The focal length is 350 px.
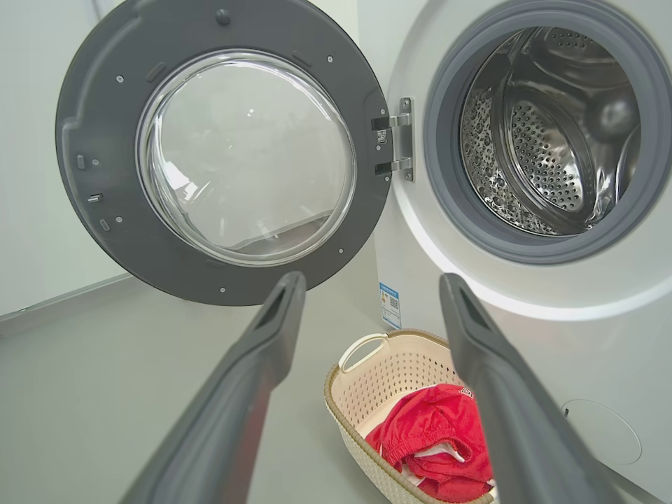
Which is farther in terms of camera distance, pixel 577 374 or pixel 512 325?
pixel 512 325

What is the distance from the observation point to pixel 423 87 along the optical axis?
0.509 metres

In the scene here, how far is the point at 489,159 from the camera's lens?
2.398 ft

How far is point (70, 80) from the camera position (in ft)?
1.277

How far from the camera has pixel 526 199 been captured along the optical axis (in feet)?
2.420

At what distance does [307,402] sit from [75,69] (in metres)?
0.614

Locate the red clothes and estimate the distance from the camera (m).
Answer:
(432, 434), 0.460 m

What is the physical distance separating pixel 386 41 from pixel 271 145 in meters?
0.250

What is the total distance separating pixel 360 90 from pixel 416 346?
42.9cm

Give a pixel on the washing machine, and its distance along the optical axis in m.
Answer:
[611, 337], 0.389 m

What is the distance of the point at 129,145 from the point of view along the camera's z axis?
1.373ft

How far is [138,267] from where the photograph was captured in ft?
1.539

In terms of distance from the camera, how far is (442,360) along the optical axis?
57.5 centimetres

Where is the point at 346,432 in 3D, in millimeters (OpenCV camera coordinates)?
(13, 239, 452)

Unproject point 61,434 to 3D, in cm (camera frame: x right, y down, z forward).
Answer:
(-52.8, 35.1, 66.8)

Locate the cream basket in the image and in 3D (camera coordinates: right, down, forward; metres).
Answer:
(365, 392), at (0.051, 0.242, 0.589)

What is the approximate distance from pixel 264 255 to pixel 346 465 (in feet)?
1.189

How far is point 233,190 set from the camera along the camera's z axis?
0.463m

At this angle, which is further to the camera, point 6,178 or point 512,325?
point 6,178

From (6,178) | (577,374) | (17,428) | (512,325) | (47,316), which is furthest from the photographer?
(47,316)
